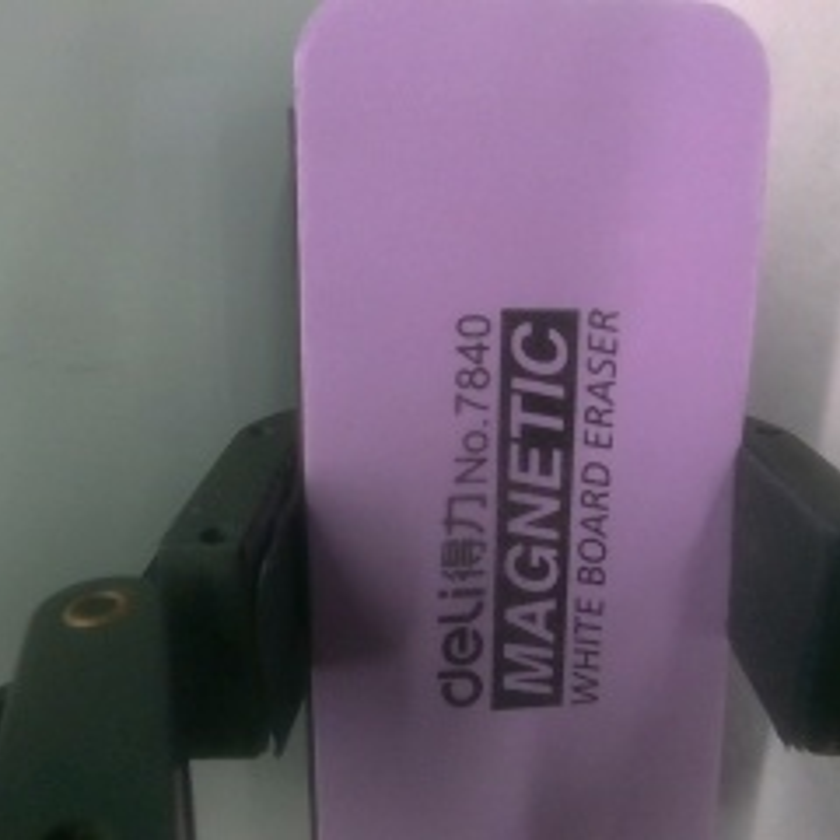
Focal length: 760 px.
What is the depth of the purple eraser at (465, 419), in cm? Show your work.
Physical size: about 4.5 cm
Endpoints: (306, 419), (740, 419)
Size in pixels = 740 - 306 = 434 px
Distance = focal length * physical size / size in pixels = 760 * 4.5 / 434 = 7.9 cm
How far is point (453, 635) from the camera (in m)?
0.08
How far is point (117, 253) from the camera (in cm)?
13.6
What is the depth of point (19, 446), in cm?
13.9
